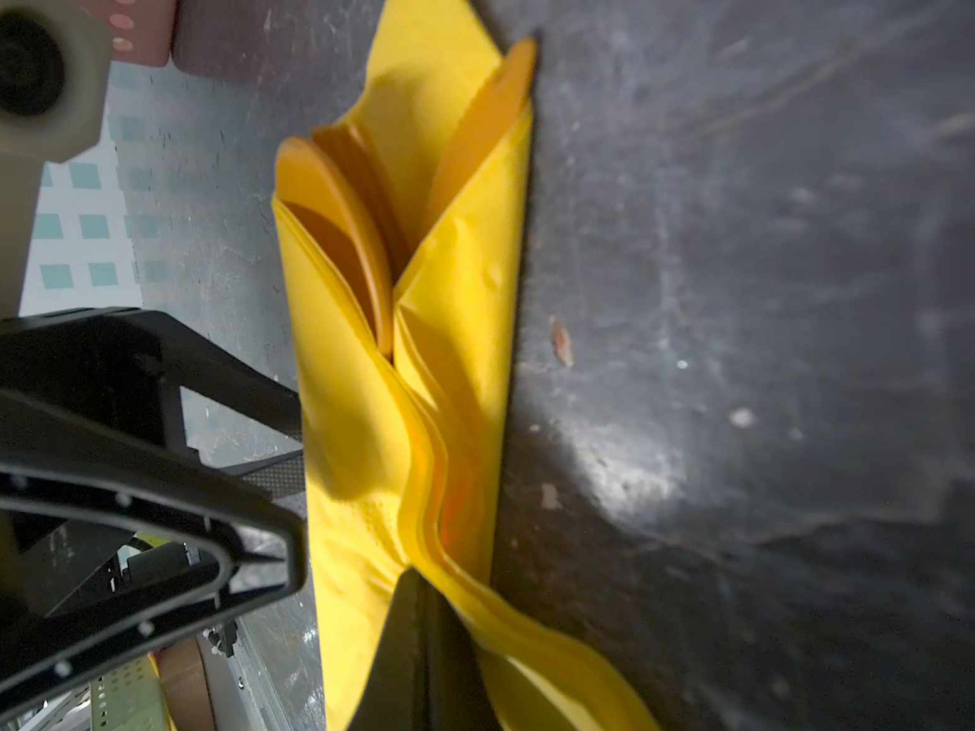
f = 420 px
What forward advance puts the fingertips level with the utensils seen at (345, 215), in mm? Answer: 22 mm
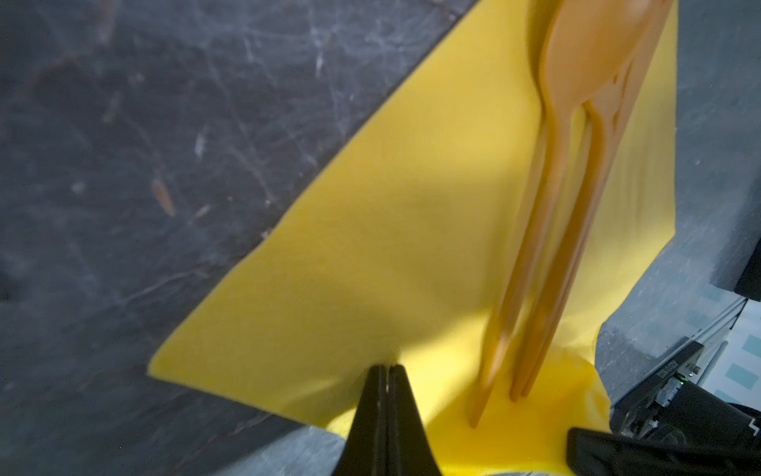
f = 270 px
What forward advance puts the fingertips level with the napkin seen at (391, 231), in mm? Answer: 9 mm
